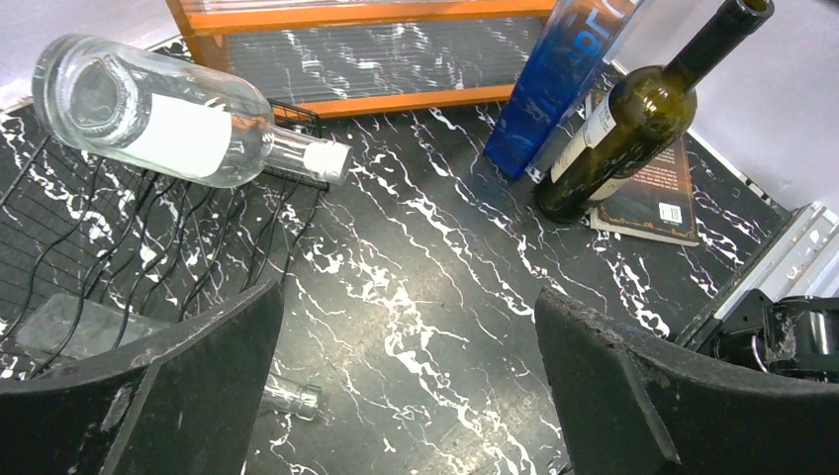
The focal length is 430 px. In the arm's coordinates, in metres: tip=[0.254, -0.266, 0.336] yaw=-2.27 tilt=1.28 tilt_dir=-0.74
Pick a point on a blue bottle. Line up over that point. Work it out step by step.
Blue bottle: at (587, 24)
Where the gripper would land: (363, 379)
Offset right in the image ~ 0.162 m
Offset up in the image ~ 0.261 m
Image right, in the arm's axes = (cos(yaw), sin(yaw)) = (cos(-2.27), sin(-2.27)) = (-0.644, -0.765)
Image up, in the arm's axes = (-sin(yaw), cos(yaw)) = (0.765, -0.644)
Move = offset right * image right + offset up * image up = 0.162 * (-0.644, -0.765) + 0.261 * (0.765, -0.644) = (0.095, -0.292) m
Goal = tip + move = (0.254, -0.266) + (0.095, -0.292) = (0.349, -0.558) m
Length of the move = sqrt(0.095**2 + (-0.292)**2) = 0.307 m
Lined up to begin with (within 0.02 m)? 0.307 >= 0.02, so no
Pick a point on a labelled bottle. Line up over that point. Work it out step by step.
Labelled bottle: at (158, 113)
Where the gripper would land: (363, 379)
Offset right in the image ~ -0.174 m
Offset up in the image ~ 0.179 m
Image right, in the arm's axes = (cos(yaw), sin(yaw)) = (cos(-2.27), sin(-2.27)) = (-0.644, -0.765)
Image up, in the arm's axes = (-sin(yaw), cos(yaw)) = (0.765, -0.644)
Move = offset right * image right + offset up * image up = -0.174 * (-0.644, -0.765) + 0.179 * (0.765, -0.644) = (0.249, 0.018) m
Goal = tip + move = (0.254, -0.266) + (0.249, 0.018) = (0.503, -0.248) m
Length of the move = sqrt(0.249**2 + 0.018**2) = 0.250 m
Lined up to begin with (within 0.02 m)? 0.250 >= 0.02, so no
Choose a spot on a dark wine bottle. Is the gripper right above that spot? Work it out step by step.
Dark wine bottle: at (642, 118)
Where the gripper would land: (363, 379)
Offset right in the image ~ 0.222 m
Offset up in the image ~ 0.199 m
Image right, in the arm's axes = (cos(yaw), sin(yaw)) = (cos(-2.27), sin(-2.27)) = (-0.644, -0.765)
Image up, in the arm's axes = (-sin(yaw), cos(yaw)) = (0.765, -0.644)
Move = offset right * image right + offset up * image up = 0.222 * (-0.644, -0.765) + 0.199 * (0.765, -0.644) = (0.009, -0.298) m
Goal = tip + move = (0.254, -0.266) + (0.009, -0.298) = (0.263, -0.564) m
Length of the move = sqrt(0.009**2 + (-0.298)**2) = 0.298 m
Lined up (within 0.02 m)? 0.298 >= 0.02, so no
